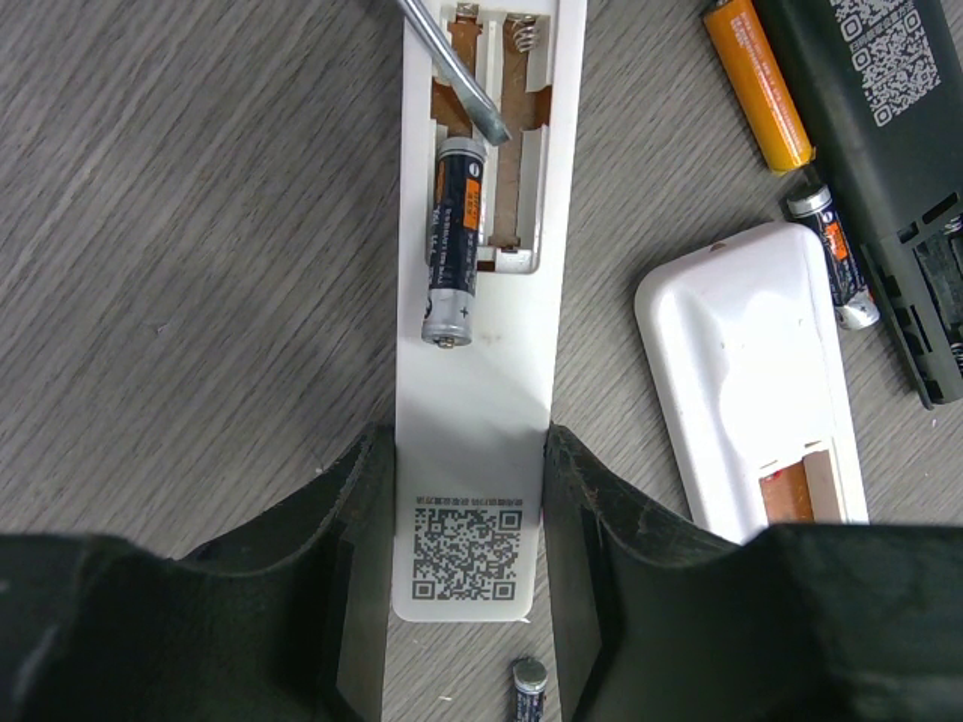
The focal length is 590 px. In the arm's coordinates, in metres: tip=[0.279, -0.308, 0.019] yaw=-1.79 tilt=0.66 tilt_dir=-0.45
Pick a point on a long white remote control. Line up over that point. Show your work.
Long white remote control: at (474, 354)
Where the gripper would land: (469, 436)
Error right in the image ≈ -0.002 m
Error up in the image ≈ 0.025 m
Image right, in the arm's axes = (cos(yaw), sin(yaw)) = (cos(-1.79), sin(-1.79)) = (-0.217, -0.976)
Image up, in the arm's axes = (-sin(yaw), cos(yaw)) = (0.976, -0.217)
Move = error right * image right + error up * image up = -0.002 * (-0.217, -0.976) + 0.025 * (0.976, -0.217) = (0.025, -0.003) m
Goal = tip + move = (0.279, -0.308) + (0.025, -0.003) = (0.304, -0.311) m
Length of the move = sqrt(0.025^2 + (-0.003)^2) = 0.025 m
Lined up already (within 0.02 m)? 0.025 >= 0.02, so no
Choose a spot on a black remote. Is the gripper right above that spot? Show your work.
Black remote: at (888, 151)
Where the gripper would land: (469, 436)
Error right in the image ≈ 0.103 m
Error up in the image ≈ 0.070 m
Image right, in the arm's axes = (cos(yaw), sin(yaw)) = (cos(-1.79), sin(-1.79)) = (-0.217, -0.976)
Image up, in the arm's axes = (-sin(yaw), cos(yaw)) = (0.976, -0.217)
Move = error right * image right + error up * image up = 0.103 * (-0.217, -0.976) + 0.070 * (0.976, -0.217) = (0.046, -0.116) m
Goal = tip + move = (0.279, -0.308) + (0.046, -0.116) = (0.325, -0.424) m
Length of the move = sqrt(0.046^2 + (-0.116)^2) = 0.125 m
Lined up (within 0.02 m)? 0.125 >= 0.02, so no
